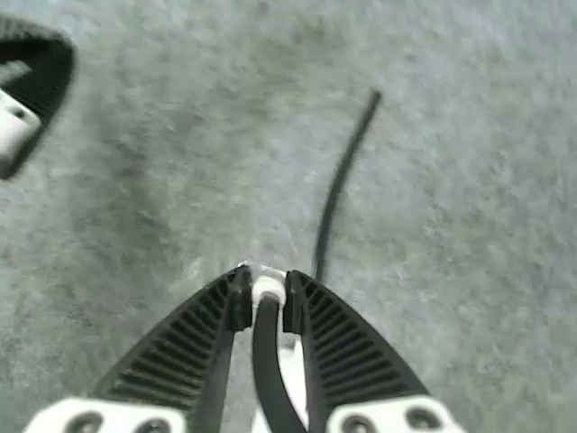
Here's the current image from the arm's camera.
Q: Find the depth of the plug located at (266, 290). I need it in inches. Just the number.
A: 4.9
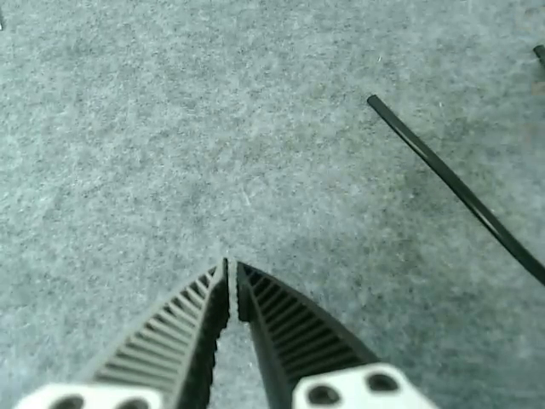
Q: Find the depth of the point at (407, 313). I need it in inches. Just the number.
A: 6.2
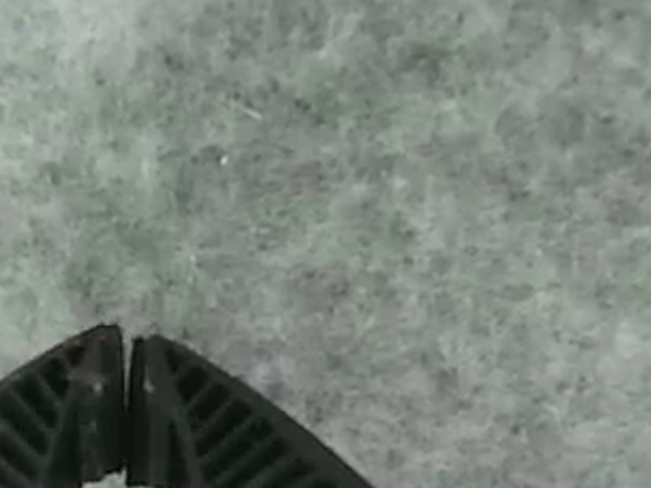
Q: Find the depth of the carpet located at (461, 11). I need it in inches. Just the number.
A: 4.7
